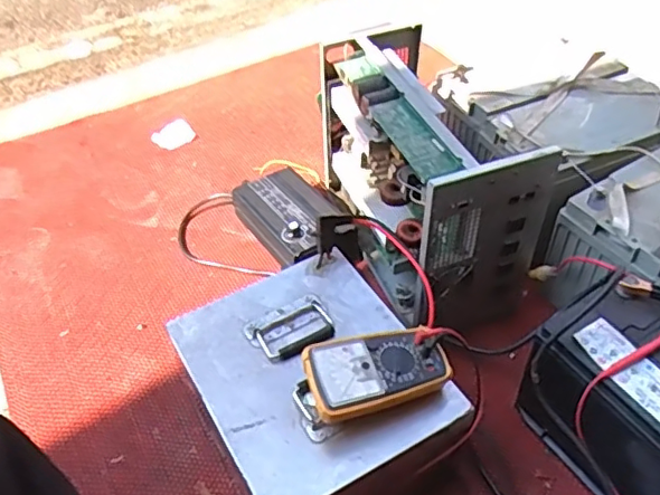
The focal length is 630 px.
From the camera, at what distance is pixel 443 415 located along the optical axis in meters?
0.731

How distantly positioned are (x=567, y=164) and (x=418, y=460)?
515 mm

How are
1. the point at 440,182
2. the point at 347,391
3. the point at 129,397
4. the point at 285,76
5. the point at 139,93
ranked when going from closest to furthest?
the point at 347,391
the point at 440,182
the point at 129,397
the point at 285,76
the point at 139,93

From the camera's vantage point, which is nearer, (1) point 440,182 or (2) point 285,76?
(1) point 440,182

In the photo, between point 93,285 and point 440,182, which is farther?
point 93,285

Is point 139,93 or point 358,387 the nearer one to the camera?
point 358,387

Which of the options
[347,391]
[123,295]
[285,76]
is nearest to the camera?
[347,391]

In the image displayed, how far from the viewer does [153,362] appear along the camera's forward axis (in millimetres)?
983

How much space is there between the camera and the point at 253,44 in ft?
6.070

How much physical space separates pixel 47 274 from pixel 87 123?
19.23 inches

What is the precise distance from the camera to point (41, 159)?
1.360m

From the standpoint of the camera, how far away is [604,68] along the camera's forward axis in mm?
1161

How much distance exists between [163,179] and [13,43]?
85.0 centimetres

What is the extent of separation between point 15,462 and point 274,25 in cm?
167.3

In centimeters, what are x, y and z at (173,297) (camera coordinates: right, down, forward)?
(-26.5, 8.6, 107.5)

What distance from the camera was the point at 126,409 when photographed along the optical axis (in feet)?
3.048

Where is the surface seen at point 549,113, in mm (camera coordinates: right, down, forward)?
(363, -222, 1054)

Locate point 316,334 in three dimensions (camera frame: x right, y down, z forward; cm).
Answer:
(-1.8, 11.1, 80.4)

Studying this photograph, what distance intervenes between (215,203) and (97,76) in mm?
736

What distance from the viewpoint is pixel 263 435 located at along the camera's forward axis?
28.22 inches

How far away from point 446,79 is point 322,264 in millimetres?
474

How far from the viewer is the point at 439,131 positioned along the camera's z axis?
86.1 centimetres

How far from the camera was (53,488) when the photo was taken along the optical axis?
44.3 cm
